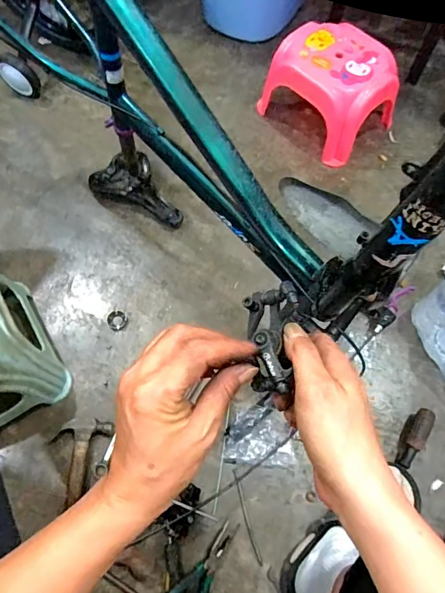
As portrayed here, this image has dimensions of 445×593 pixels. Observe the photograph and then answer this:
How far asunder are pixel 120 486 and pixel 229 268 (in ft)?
2.198

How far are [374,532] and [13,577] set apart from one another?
233 mm

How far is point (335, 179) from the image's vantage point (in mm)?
1028

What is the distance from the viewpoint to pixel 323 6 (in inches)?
49.08

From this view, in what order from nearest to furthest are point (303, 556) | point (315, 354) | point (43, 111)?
point (315, 354) < point (303, 556) < point (43, 111)

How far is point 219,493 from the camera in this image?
0.750 meters

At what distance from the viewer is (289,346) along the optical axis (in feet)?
1.095

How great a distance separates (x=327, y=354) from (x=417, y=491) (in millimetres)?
556

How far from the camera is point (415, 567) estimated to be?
0.252 m

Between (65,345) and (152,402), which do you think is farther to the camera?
(65,345)

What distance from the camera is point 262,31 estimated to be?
1189 mm

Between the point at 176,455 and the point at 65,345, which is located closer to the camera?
the point at 176,455

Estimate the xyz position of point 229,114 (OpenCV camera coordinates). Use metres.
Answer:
(0.017, -0.477, 1.125)

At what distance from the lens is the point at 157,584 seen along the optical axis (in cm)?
70.1

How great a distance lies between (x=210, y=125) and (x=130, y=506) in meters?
0.491

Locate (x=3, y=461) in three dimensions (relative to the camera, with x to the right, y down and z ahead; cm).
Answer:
(-40.1, 30.2, 78.7)

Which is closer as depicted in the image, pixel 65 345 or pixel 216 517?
pixel 216 517

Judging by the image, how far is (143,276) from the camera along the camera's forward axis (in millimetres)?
938

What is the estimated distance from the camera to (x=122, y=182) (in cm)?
97.2

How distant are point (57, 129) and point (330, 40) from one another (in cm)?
69.3

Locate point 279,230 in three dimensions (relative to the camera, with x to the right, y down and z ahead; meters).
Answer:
(0.084, -0.099, 0.639)

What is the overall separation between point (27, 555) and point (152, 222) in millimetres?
785

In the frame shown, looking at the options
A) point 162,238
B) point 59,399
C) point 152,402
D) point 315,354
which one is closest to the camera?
point 152,402
